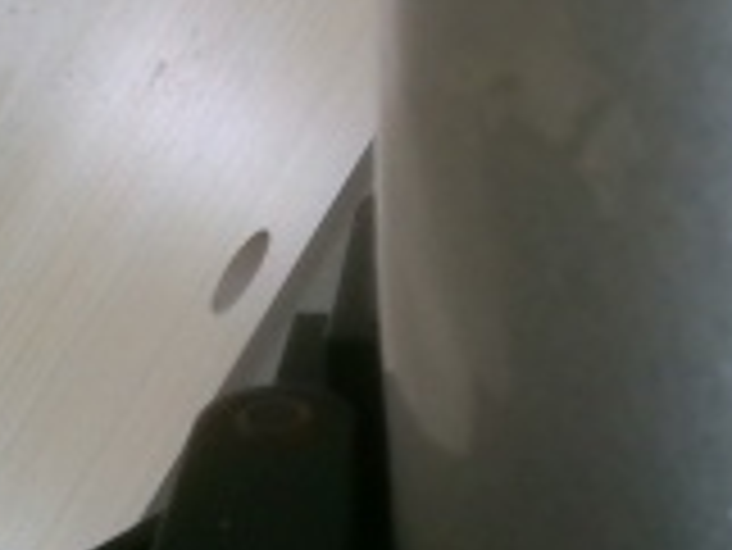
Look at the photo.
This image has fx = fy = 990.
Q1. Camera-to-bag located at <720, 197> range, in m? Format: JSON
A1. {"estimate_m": 0.055}

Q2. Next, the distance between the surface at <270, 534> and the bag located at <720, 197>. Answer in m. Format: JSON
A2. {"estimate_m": 0.036}

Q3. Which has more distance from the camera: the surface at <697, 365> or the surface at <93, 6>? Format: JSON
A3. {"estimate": "surface at <93, 6>"}

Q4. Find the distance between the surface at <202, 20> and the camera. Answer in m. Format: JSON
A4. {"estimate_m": 0.272}

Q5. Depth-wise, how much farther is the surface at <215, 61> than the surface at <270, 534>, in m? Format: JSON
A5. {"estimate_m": 0.222}

